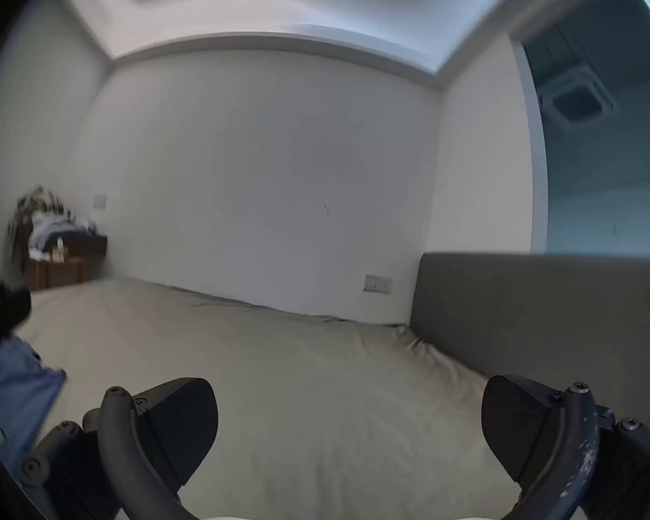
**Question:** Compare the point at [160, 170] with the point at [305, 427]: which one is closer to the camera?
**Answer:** point at [305, 427]

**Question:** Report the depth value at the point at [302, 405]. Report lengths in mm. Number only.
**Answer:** 526

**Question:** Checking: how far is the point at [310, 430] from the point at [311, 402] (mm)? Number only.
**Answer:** 114

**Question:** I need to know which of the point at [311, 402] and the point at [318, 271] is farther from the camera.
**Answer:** point at [318, 271]

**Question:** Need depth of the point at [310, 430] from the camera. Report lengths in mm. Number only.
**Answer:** 431

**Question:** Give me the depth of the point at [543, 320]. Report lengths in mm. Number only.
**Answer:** 468

